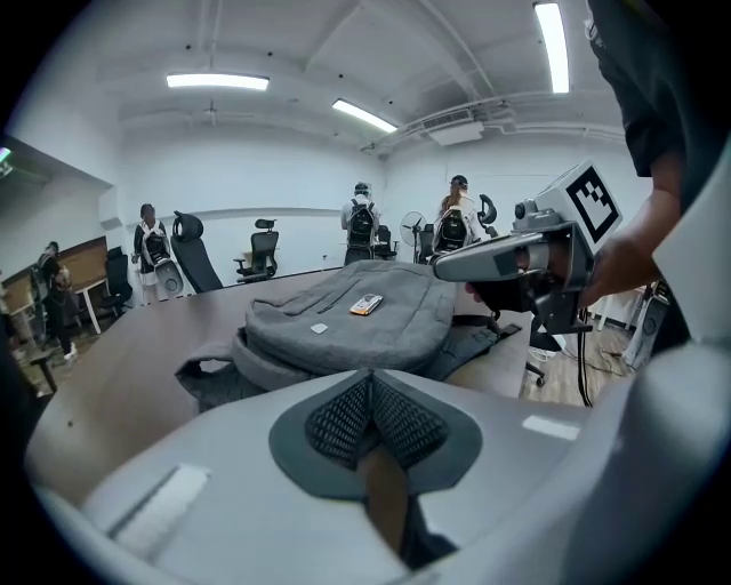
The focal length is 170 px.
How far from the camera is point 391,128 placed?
7.563 ft

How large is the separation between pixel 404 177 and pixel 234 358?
15.256 feet

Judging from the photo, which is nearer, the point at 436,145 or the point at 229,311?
the point at 229,311

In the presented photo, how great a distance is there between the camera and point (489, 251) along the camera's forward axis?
12.5 centimetres

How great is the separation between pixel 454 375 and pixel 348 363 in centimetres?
15.9

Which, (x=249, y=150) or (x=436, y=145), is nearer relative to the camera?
(x=249, y=150)

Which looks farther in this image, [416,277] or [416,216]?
[416,216]

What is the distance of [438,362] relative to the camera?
0.704 ft

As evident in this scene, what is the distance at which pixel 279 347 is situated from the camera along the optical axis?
15.6 centimetres

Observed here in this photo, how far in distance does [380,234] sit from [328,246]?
1348 mm

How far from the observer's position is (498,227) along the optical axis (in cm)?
256.3

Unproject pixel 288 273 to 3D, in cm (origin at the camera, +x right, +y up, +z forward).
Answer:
(-168.1, 28.9, 345.2)

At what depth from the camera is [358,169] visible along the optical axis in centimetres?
366.4

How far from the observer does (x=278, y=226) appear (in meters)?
3.04

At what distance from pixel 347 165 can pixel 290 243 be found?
223.6 cm

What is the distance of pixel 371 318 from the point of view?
0.939 feet

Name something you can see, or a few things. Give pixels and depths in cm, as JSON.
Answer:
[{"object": "bag", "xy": [355, 314], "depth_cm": 30.7}]

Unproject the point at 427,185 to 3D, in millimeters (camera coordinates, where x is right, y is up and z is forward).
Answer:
(1335, 2264, 3392)
